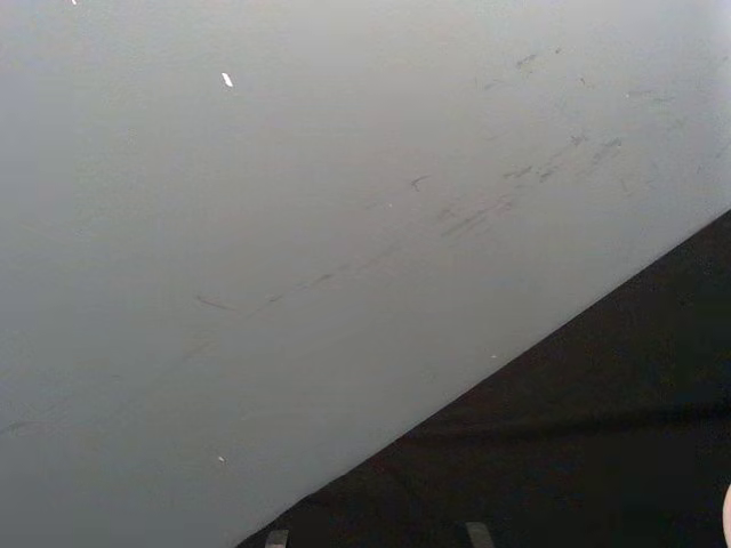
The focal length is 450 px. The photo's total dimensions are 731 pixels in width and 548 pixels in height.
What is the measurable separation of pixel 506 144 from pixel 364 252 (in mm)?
117

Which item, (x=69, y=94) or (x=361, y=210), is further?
(x=361, y=210)

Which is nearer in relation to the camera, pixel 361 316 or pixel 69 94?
pixel 69 94

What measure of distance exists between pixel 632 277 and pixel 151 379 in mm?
339

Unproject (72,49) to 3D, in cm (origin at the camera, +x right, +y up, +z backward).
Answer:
(-12.9, 9.6, -19.5)

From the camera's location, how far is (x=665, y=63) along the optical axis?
329 mm

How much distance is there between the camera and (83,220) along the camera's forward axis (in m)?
0.207

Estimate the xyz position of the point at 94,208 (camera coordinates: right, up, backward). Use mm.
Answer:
(-127, 27, -207)

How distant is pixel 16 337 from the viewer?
0.206 metres

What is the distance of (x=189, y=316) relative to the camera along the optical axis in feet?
0.754

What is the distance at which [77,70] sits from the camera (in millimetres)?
197

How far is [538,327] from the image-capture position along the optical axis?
1.043ft

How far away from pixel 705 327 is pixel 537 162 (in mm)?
154

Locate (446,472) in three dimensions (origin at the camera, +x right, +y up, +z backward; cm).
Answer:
(4.5, -11.7, -25.5)

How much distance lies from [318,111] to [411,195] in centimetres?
7.1

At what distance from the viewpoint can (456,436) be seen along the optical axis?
27.1cm

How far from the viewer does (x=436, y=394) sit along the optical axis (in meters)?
0.294

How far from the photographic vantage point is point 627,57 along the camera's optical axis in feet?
1.034

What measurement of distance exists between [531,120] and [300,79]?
153mm

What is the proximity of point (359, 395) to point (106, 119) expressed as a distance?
0.648ft

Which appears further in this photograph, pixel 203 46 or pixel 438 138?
pixel 438 138
